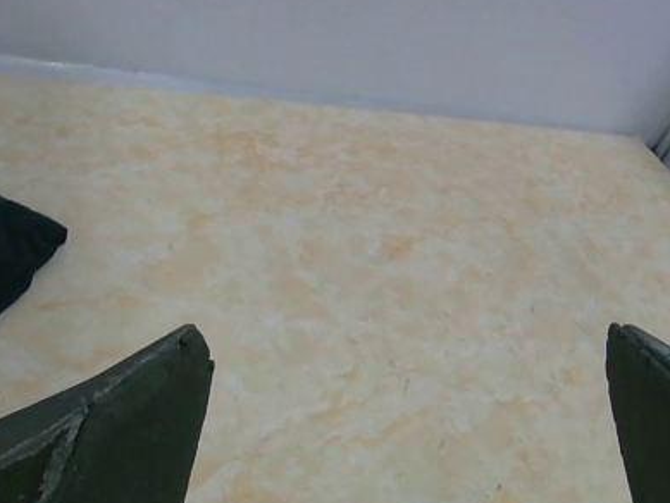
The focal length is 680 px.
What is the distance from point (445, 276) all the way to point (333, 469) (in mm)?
253

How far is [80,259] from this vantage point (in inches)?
22.11

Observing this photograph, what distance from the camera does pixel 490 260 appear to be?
2.309 feet

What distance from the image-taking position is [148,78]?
2.525ft

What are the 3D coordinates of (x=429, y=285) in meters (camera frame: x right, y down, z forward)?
(0.093, 0.033, 0.651)

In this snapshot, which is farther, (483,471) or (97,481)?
(483,471)

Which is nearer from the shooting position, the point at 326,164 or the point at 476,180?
the point at 326,164

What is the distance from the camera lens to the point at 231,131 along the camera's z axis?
0.745 m

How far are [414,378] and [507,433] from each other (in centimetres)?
8.9

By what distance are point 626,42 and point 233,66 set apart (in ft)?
1.781

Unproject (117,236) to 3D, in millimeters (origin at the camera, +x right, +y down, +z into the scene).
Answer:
(-182, -12, 590)

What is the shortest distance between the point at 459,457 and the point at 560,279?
0.921 ft

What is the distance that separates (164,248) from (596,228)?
51.8cm

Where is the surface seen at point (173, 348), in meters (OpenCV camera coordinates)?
(-0.031, 0.019, 0.132)

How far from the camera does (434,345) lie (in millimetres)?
596

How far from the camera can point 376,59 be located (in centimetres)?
82.9

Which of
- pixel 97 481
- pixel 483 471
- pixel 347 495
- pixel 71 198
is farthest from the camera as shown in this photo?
pixel 71 198

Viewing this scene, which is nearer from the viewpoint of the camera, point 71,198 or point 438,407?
point 438,407

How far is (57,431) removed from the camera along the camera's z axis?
0.301 feet

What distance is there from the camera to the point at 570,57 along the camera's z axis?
0.903 m

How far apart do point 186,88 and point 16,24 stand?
0.573 ft

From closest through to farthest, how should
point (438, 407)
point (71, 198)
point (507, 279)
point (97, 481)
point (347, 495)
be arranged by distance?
point (97, 481), point (347, 495), point (438, 407), point (71, 198), point (507, 279)

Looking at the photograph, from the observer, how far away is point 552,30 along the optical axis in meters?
0.860
